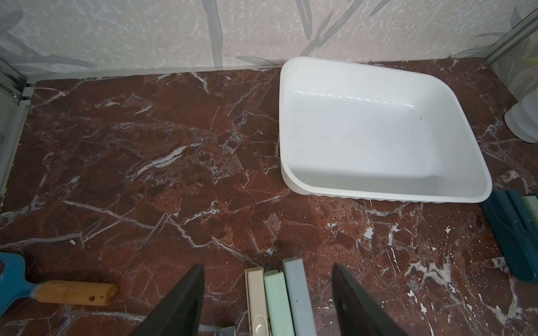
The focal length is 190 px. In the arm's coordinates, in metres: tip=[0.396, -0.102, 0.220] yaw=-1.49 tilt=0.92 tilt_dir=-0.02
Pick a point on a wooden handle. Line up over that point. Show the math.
Wooden handle: pixel (75, 292)
Going straight down, the gripper lands at: (249, 266)
Gap right in the picture ≈ -0.210 m
Gap up in the picture ≈ -0.025 m
Picture right, in the arm's axes = (cos(yaw), sin(yaw)) = (cos(-1.49), sin(-1.49)) = (0.081, -0.997)
Picture up, in the arm's axes = (-sin(yaw), cos(yaw)) = (0.997, 0.081)
Move = gap right · picture right + gap up · picture up = -0.210 · (0.081, -0.997) + (-0.025) · (0.997, 0.081) = (-0.042, 0.207) m
Target = tip + move = (0.396, -0.102) + (-0.042, 0.207) = (0.354, 0.105) m
Distance to move = √((-0.042)² + 0.207²) = 0.211 m
Lined up to begin with (within 0.02 m)? 0.211 ≥ 0.02, so no
